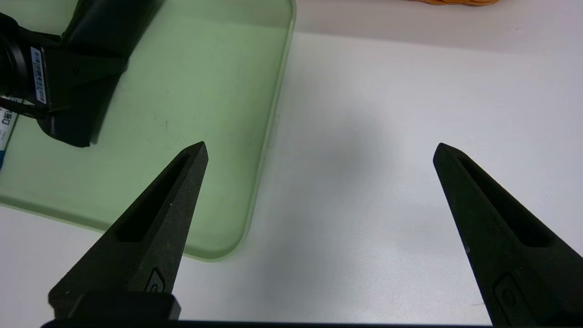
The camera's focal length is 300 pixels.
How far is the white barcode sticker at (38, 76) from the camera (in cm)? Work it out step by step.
True span ≈ 4.2 cm
Edge pixels: (35, 48), (41, 102)
Span in the image = √((41 − 35)² + (102 − 48)²) = 54 px
Distance = focal length × true span / span in the image = 300 × 4.2 / 54 = 23.3 cm
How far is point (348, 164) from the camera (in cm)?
26.1
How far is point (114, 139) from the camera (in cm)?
30.0
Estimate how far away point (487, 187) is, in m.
0.09
